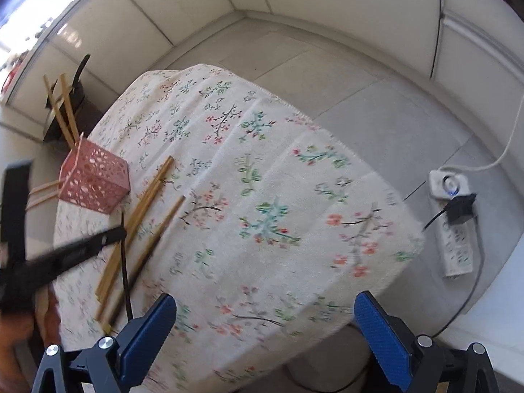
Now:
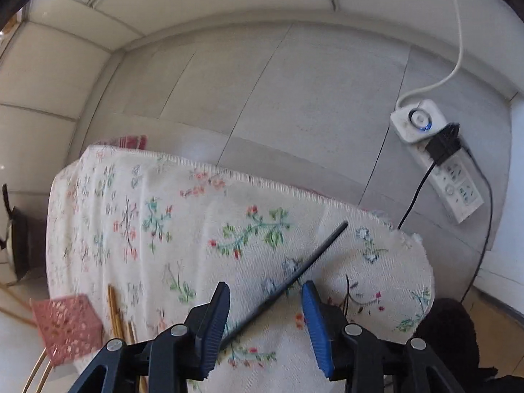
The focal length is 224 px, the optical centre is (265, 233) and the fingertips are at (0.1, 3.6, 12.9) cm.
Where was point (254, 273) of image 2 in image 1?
[315, 177]
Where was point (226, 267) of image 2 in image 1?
[297, 168]
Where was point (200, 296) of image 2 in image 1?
[264, 181]
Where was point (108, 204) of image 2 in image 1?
[210, 104]
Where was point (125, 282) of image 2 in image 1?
[190, 158]
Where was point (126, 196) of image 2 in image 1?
[234, 104]
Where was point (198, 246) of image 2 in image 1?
[283, 150]
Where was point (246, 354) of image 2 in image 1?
[275, 233]
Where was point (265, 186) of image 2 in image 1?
[340, 144]
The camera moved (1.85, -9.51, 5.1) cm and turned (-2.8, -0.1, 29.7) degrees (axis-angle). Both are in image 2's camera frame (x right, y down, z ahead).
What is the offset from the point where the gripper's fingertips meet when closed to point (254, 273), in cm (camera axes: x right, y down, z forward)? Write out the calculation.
Match in image 1: (315, 177)
Lens distortion: small
Without the rotation = (315, 177) rotated by (2.8, 0.1, -29.7) degrees = (279, 148)
Disparity in y = 148 - 273 = -125 px
Pixels from centre = 148 - 233 = -85 px
Depth = (focal length × move down - pixels from centre × move ahead) / disparity = (224 × (-9.51) - (-85) × 5.1) / (-125) = (-2130.24 - (-433.5)) / (-125) = -1696.74 / (-125) = 13.6 cm
Right of the camera = (x - centre x) × depth / focal length = (254 - 265) × 13.6 / 224 = -0.7 cm
Down from the camera = (y - centre y) × depth / focal length = (273 - 233) × 13.6 / 224 = 2.4 cm
From the fingertips = (right, down, depth) - fingertips = (-0.7, 2.4, 13.6) - (0.1, 3.6, 12.9) = (-0.8, -1.2, 0.7) cm
Between the fingers? maybe
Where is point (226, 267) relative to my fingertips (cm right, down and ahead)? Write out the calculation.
Match in image 1: (297, 168)
Lens distortion: small
Without the rotation = (297, 168) rotated by (2.8, 0.1, -29.7) degrees = (258, 149)
Disparity in y = 149 - 267 = -118 px
Pixels from centre = 149 - 233 = -84 px
Depth = (focal length × move down - pixels from centre × move ahead) / disparity = (224 × (-9.51) - (-84) × 5.1) / (-118) = (-2130.24 - (-428.4)) / (-118) = -1701.84 / (-118) = 14.4 cm
Right of the camera = (x - centre x) × depth / focal length = (226 - 265) × 14.4 / 224 = -2.5 cm
Down from the camera = (y - centre y) × depth / focal length = (267 - 233) × 14.4 / 224 = 2.2 cm
From the fingertips = (right, down, depth) - fingertips = (-2.5, 2.2, 14.4) - (0.1, 3.6, 12.9) = (-2.6, -1.4, 1.5) cm
Between the fingers? no
